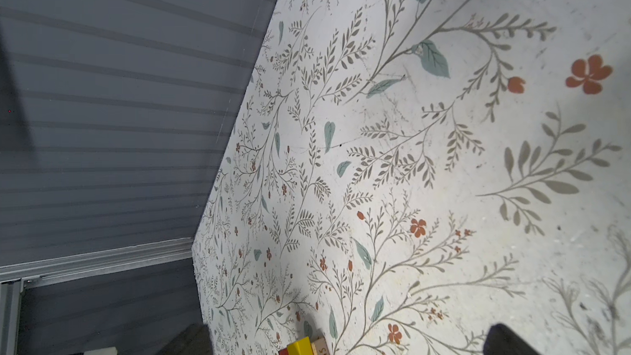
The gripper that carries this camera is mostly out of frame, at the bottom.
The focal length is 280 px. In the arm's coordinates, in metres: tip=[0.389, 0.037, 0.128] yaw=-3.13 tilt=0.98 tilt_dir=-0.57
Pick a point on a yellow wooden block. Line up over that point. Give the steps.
Yellow wooden block: at (300, 348)
Spot straight below the gripper: (496, 268)
Error right in the picture: about -0.191 m
Error up in the picture: about -0.120 m
Picture right, in the arm's axes = (cos(yaw), sin(yaw)) = (cos(-3.13), sin(-3.13)) = (-1.000, -0.012)
Picture up, in the arm's axes = (-sin(yaw), cos(yaw)) = (0.012, -1.000)
Move = error right * picture right + error up * picture up = -0.191 * (-1.000, -0.012) + (-0.120) * (0.012, -1.000) = (0.190, 0.122) m
Target = tip + move = (0.389, 0.037) + (0.190, 0.122) = (0.579, 0.159) m
Length of the move = sqrt(0.190^2 + 0.122^2) = 0.226 m
Lined up before the move (within 0.02 m)? 0.226 >= 0.02, so no
